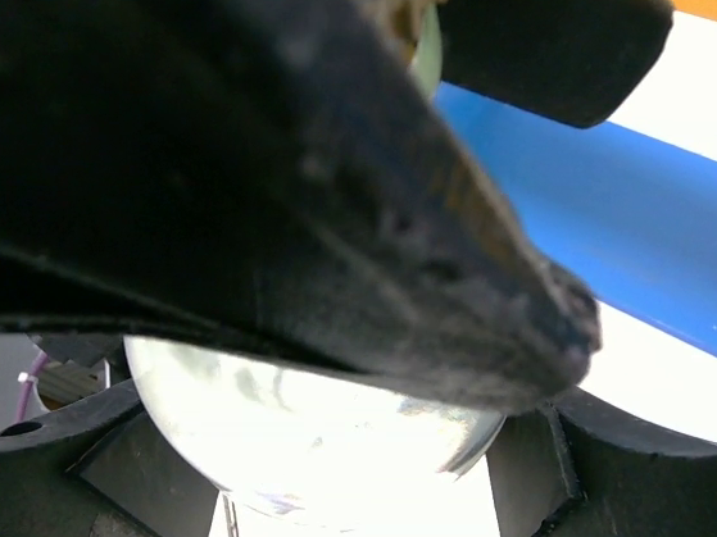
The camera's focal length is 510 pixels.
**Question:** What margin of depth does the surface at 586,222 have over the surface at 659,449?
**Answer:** Approximately 16.3 inches.

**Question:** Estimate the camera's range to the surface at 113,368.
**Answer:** That's 17.9 inches.

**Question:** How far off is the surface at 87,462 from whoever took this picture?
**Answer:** Estimated at 2.6 inches.

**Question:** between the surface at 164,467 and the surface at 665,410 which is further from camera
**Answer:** Farther: the surface at 665,410

